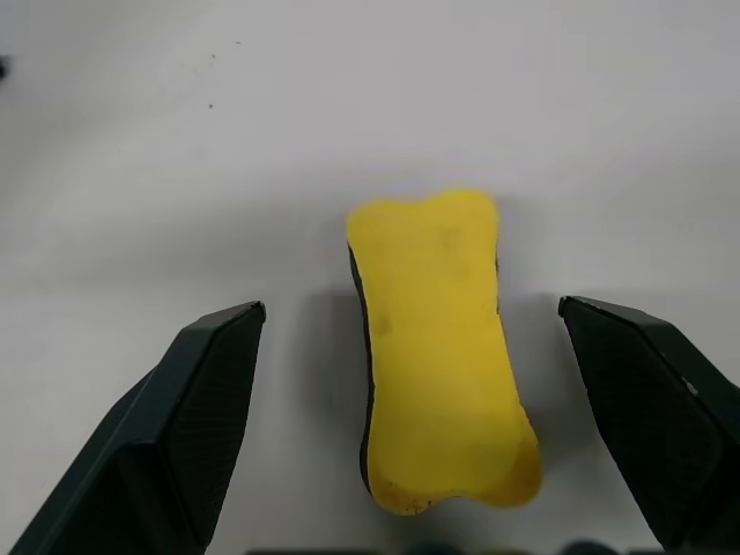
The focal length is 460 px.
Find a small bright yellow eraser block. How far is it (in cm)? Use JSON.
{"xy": [448, 430], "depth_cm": 8.9}
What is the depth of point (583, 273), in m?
0.118
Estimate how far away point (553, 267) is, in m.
0.120
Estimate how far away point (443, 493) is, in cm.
8.5
